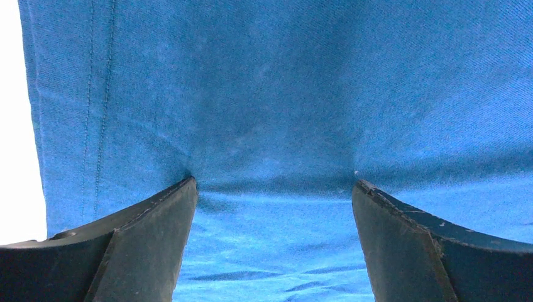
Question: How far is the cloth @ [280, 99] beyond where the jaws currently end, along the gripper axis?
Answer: 1.3 cm

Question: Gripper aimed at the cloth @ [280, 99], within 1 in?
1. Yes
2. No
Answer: 2. No

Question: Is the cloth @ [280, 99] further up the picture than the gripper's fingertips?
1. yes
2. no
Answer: 1. yes

